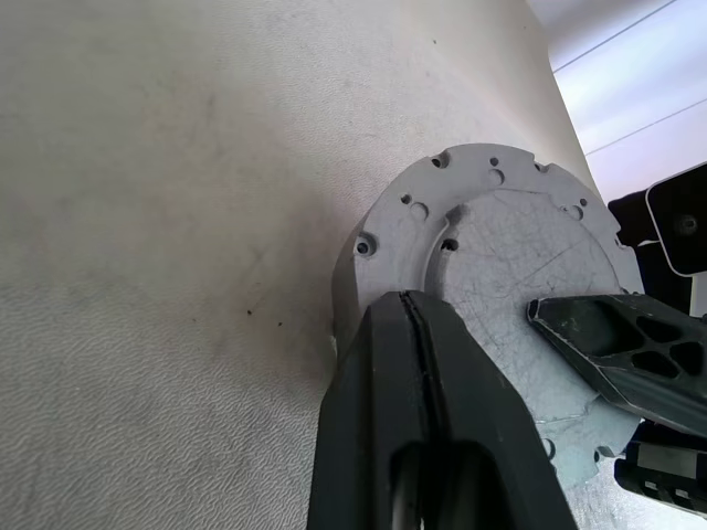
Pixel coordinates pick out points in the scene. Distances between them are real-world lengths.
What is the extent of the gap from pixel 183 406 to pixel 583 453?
96mm

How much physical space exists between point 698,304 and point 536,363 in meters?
0.085

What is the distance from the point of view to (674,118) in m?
0.895

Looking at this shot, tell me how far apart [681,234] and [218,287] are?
0.159m

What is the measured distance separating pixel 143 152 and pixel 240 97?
38 mm

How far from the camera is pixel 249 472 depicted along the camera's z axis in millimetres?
89

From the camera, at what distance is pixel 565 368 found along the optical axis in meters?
0.111

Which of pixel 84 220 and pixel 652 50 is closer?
pixel 84 220

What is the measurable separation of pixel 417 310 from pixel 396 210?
3.2cm

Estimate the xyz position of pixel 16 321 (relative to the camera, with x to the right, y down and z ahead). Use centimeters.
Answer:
(-5.4, 0.8, 6.9)

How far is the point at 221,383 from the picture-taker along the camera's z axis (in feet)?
0.299

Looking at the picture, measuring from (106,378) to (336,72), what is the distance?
13.3cm

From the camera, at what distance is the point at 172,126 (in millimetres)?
102

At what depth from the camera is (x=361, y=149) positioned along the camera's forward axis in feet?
0.513

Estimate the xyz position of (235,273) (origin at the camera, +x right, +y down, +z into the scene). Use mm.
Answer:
(-27, 1, 102)

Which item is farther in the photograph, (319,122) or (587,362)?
(319,122)

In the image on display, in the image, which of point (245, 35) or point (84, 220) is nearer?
point (84, 220)

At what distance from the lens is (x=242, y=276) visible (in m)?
0.102

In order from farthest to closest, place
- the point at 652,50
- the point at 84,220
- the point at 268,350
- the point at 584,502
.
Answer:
the point at 652,50, the point at 584,502, the point at 268,350, the point at 84,220

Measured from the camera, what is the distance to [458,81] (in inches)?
10.67

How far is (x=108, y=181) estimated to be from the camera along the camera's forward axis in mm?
87

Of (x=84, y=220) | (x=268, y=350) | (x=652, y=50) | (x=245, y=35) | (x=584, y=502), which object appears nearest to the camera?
(x=84, y=220)

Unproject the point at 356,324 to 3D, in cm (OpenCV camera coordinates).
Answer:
(0.1, 1.3, 9.9)
